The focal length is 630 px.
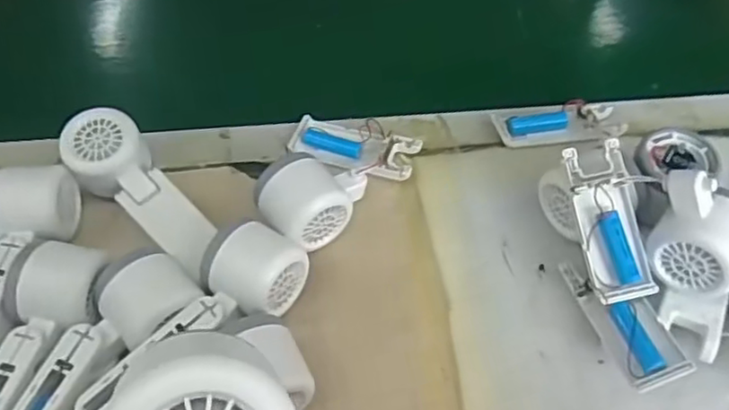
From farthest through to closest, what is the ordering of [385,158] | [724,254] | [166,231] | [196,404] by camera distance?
[385,158]
[166,231]
[724,254]
[196,404]

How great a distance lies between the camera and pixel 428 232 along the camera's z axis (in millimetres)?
482

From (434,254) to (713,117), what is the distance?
0.289 metres

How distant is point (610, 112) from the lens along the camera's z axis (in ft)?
1.755

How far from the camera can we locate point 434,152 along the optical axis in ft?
1.722

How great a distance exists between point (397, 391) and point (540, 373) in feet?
0.316

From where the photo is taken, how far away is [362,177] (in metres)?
0.486

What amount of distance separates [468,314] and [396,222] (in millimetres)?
93

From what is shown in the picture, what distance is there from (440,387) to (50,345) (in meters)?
0.250

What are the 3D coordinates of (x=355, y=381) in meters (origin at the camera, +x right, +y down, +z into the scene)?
(-0.006, 0.118, 0.421)

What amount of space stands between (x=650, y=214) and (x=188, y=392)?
1.202ft

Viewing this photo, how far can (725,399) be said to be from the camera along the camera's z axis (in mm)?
404

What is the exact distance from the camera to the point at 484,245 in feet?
1.565

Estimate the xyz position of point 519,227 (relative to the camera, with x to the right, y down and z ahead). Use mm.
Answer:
(119, 17, 484)

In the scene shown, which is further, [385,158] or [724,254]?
[385,158]

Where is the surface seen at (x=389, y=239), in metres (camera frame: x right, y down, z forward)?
(0.019, 0.027, 0.482)

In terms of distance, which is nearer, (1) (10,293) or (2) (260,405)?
(2) (260,405)

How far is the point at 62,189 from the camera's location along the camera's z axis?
0.461 meters

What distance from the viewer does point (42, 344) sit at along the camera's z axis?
1.288 ft

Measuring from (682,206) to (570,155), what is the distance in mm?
75

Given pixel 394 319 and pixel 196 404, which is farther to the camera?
pixel 394 319

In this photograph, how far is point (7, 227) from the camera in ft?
1.458

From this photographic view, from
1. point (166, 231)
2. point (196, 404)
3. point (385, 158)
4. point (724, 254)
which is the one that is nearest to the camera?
point (196, 404)
